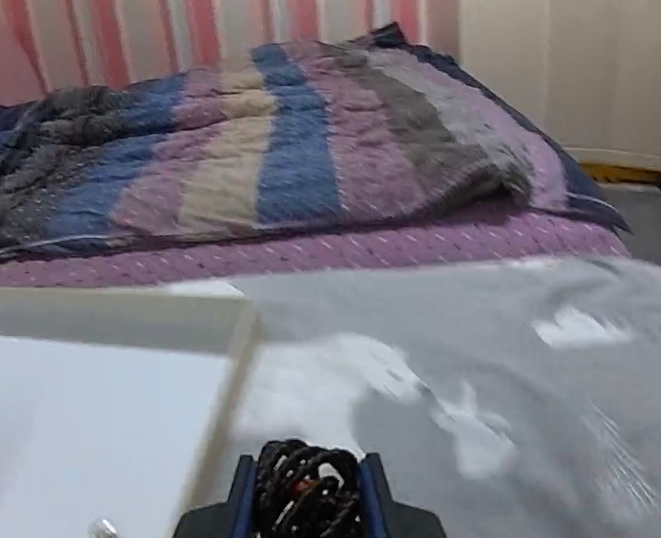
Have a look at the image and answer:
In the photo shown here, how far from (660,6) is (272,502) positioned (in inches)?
106.88

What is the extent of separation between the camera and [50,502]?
0.779 feet

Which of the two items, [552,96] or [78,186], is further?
[552,96]

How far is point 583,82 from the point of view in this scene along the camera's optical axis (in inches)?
81.72

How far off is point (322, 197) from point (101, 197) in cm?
53.0

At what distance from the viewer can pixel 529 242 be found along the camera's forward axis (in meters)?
0.93

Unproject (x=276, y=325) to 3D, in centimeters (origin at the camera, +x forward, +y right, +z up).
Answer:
(35.5, -3.8, -4.0)

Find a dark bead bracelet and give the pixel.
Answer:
(310,504)

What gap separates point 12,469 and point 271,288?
233 mm

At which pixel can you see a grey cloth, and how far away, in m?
(551,422), 0.270 m

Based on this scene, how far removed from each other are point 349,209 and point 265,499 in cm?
86.6

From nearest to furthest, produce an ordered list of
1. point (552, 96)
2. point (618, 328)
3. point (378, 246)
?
point (618, 328) < point (378, 246) < point (552, 96)

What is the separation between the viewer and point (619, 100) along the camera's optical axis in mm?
2111

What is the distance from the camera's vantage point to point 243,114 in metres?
1.48

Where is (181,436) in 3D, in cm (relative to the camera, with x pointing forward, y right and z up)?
(27.9, -8.9, -9.8)

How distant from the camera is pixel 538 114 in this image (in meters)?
2.17

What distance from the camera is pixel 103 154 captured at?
53.04 inches

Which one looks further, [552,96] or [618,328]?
[552,96]

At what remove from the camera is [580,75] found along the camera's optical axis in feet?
6.74
